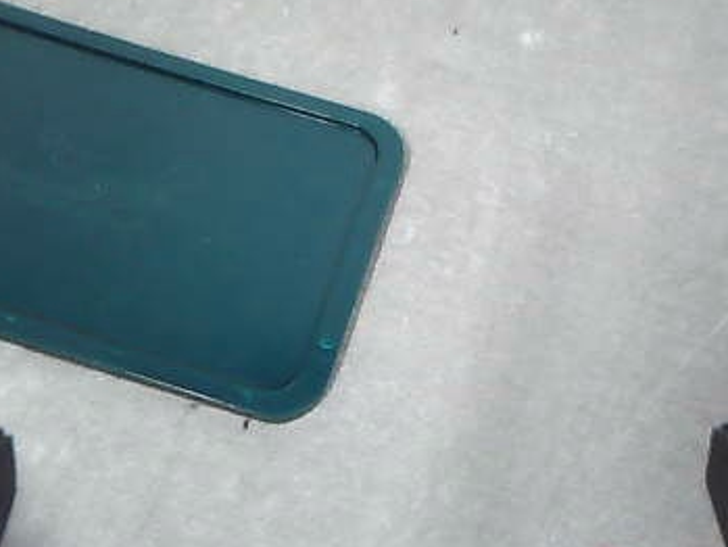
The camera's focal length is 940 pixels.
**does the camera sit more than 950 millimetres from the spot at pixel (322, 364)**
No

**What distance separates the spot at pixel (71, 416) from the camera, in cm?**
40.1 centimetres

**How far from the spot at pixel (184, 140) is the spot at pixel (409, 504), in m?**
0.202 metres

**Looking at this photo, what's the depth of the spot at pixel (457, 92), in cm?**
48.4 centimetres

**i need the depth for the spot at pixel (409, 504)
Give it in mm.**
396 millimetres

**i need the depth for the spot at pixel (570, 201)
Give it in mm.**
462 millimetres

